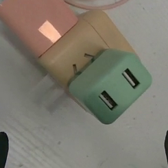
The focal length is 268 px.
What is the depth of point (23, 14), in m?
0.173
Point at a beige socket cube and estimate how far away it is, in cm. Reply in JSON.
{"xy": [87, 43], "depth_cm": 18.3}
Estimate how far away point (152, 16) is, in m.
0.259
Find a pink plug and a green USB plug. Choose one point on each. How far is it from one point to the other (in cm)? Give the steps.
Pink plug: pixel (36, 16), depth ~ 17.6 cm
Green USB plug: pixel (110, 84), depth ~ 14.7 cm
Gap in the image plane ~ 6.6 cm
Depth gap = 17.6 - 14.7 = 2.9 cm
Straight-line distance = sqrt(gap in the image plane**2 + depth gap**2) = sqrt(6.6**2 + 2.9**2) = 7.2 cm
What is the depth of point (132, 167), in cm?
28.2
